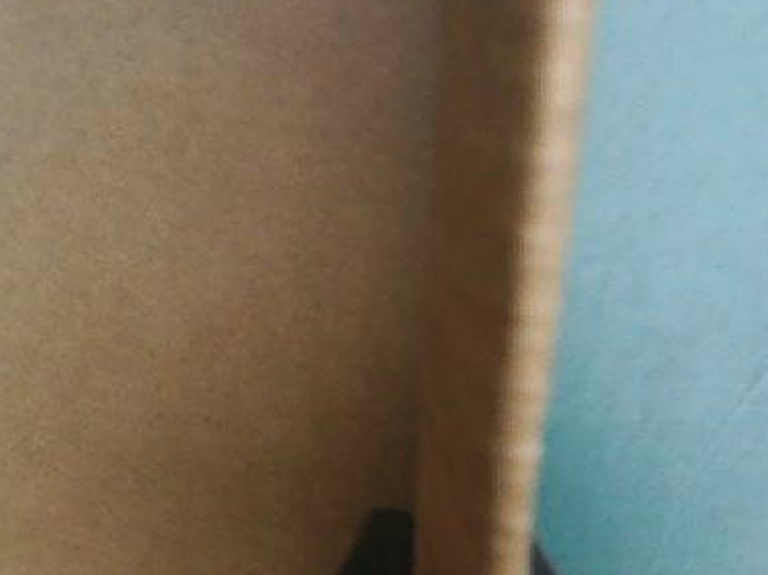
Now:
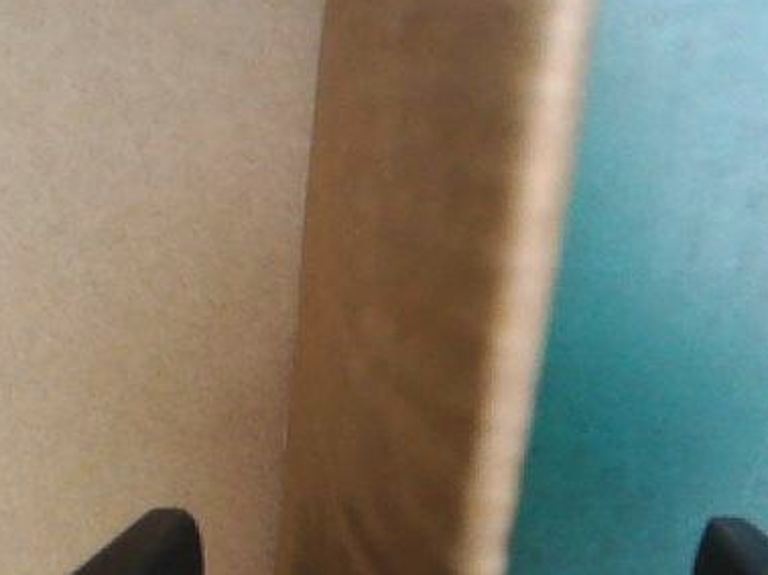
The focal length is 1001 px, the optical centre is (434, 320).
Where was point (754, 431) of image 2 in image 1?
[653, 536]
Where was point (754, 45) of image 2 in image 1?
[650, 276]
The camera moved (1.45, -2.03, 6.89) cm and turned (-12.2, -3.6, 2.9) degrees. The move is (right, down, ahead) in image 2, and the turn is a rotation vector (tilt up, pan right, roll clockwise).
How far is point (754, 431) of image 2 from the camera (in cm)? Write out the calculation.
Match in image 1: (653, 536)
Lens distortion: small
With the camera's turn undone = (653, 536) rotated by (12.2, 3.6, -2.9) degrees = (720, 308)
Disparity in y = 308 - 431 = -123 px
Pixels from centre = 308 - 320 = -12 px
Depth = (focal length · move down - pixels from centre · move ahead) / disparity = (1001 · (-2.03) - (-12) · 6.89) / (-123) = (-2032.03 - (-82.68)) / (-123) = -1949.35 / (-123) = 15.8 cm
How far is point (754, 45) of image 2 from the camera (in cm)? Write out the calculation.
Match in image 1: (650, 276)
Lens distortion: small
With the camera's turn undone = (650, 276) rotated by (12.2, 3.6, -2.9) degrees = (717, 41)
Disparity in x = 717 - 754 = -37 px
Pixels from centre = 717 - 434 = 283 px
Depth = (focal length · move right - pixels from centre · move ahead) / disparity = (1001 · 1.45 - 283 · 6.89) / (-37) = (1451.45 - 1949.87) / (-37) = -498.42 / (-37) = 13.5 cm
